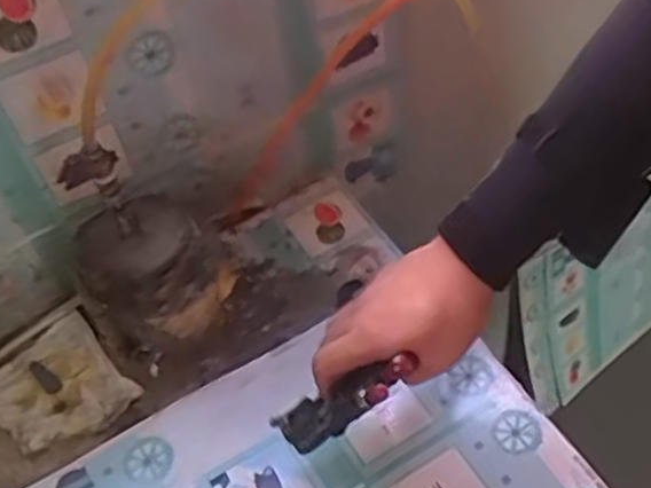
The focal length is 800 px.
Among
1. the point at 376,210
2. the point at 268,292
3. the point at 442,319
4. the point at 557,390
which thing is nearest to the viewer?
the point at 442,319

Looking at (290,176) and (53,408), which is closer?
(53,408)

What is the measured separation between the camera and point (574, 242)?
52.5 centimetres

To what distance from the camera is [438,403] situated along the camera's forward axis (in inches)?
25.28

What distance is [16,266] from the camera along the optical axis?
688 mm

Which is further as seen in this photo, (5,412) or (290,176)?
(290,176)

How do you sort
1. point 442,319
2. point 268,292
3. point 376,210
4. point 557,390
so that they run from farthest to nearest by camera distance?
point 557,390, point 376,210, point 268,292, point 442,319

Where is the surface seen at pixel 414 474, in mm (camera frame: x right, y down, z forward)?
(69, 179, 605)

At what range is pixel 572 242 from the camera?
20.69 inches

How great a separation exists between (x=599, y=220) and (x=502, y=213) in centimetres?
6.9

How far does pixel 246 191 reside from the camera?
2.492ft

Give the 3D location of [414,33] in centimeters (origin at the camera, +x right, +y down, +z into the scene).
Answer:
(8.5, -19.5, 76.3)

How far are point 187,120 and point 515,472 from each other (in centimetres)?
38.6

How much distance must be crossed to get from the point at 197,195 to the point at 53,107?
0.161m

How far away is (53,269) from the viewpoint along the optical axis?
2.334 feet

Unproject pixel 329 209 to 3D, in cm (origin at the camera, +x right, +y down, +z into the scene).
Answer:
(0.6, -3.2, 76.6)

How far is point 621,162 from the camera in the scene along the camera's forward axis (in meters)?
0.502

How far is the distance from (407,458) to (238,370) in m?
0.161

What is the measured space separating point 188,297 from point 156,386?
0.094 metres

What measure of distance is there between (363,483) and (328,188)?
295 millimetres

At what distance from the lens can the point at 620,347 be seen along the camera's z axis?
1392mm

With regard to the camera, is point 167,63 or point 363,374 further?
point 167,63

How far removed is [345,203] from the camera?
0.767m
